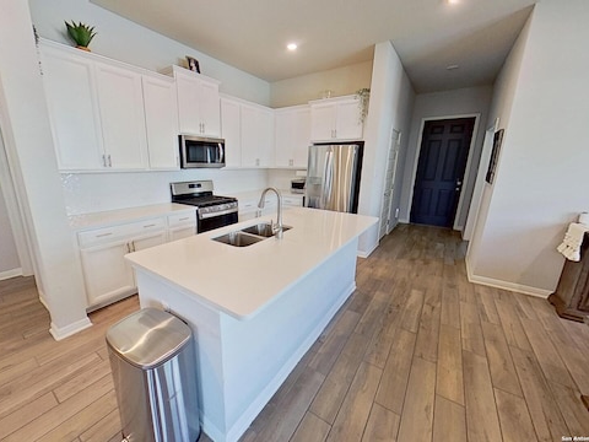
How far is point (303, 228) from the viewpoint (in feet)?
7.03

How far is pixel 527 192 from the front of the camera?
3.11m

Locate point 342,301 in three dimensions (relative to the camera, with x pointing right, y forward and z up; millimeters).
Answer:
(456, 2735, -835)

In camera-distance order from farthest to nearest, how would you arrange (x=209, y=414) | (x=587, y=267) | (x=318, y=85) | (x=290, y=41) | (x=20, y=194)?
1. (x=318, y=85)
2. (x=290, y=41)
3. (x=587, y=267)
4. (x=20, y=194)
5. (x=209, y=414)

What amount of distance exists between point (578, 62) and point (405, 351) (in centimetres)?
307

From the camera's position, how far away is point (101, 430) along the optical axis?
1241 mm

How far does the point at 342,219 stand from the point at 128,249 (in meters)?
2.13

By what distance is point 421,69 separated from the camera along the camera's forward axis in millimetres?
4467

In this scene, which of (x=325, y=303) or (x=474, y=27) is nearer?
(x=325, y=303)

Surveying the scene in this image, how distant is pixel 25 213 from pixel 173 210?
126 centimetres

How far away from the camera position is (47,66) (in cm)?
181

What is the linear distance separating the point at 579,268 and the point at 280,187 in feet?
12.8

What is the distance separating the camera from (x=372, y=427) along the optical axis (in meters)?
1.49

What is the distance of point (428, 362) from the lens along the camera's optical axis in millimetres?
2035

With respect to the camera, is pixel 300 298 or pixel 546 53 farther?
pixel 546 53

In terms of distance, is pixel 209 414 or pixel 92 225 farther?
pixel 92 225

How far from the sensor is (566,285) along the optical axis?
114 inches

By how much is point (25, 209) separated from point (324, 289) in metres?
2.62

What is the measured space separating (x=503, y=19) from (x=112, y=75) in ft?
13.3

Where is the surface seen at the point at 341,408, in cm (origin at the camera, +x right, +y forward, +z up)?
(26, 158, -112)

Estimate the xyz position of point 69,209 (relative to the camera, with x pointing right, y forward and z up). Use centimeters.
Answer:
(-235, 229, 12)

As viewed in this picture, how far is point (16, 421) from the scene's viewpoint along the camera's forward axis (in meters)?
1.21

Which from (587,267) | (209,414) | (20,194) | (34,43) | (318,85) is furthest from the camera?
(318,85)
